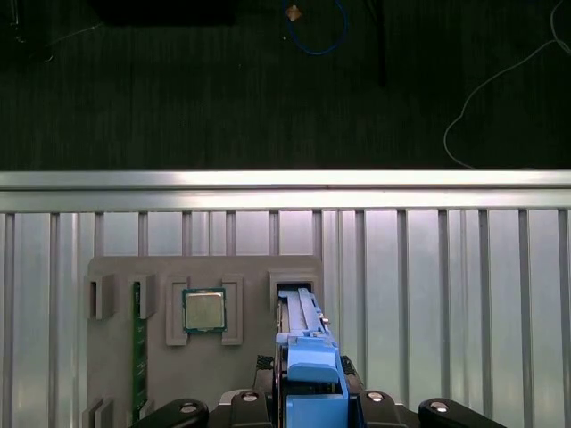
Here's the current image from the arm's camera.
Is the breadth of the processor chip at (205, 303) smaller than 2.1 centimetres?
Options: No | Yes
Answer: No
